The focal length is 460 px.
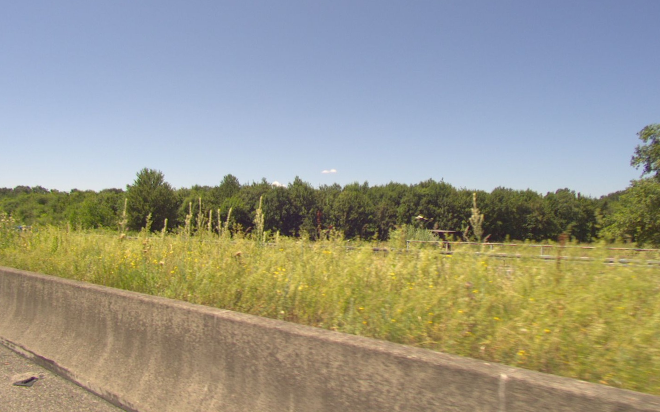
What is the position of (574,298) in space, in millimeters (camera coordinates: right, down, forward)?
(1461, 547, 2887)

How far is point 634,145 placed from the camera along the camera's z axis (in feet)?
128

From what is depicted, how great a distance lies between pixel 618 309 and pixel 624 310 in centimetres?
4

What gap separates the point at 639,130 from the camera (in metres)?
39.7

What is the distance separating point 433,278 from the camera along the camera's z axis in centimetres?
397

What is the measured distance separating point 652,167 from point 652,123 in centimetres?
343

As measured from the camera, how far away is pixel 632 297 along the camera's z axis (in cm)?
330

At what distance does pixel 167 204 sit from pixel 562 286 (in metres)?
75.7

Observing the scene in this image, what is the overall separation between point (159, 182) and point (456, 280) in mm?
78229

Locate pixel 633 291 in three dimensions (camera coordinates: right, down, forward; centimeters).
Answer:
(170, 47, 272)

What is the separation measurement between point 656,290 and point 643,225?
155ft

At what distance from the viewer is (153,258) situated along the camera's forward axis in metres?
6.79

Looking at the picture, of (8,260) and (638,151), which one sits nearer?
(8,260)

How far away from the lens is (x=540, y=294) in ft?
9.78

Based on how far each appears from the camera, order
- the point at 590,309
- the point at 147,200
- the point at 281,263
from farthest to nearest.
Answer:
the point at 147,200 > the point at 281,263 > the point at 590,309

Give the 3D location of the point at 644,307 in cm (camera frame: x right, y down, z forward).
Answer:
(189, 60, 292)

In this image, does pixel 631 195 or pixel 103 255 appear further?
pixel 631 195

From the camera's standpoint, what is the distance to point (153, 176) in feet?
254

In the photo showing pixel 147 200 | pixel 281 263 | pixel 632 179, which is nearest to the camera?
pixel 281 263

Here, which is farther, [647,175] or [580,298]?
[647,175]

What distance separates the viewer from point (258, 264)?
6.50 meters

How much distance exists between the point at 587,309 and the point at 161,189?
252 feet

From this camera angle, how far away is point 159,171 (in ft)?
251
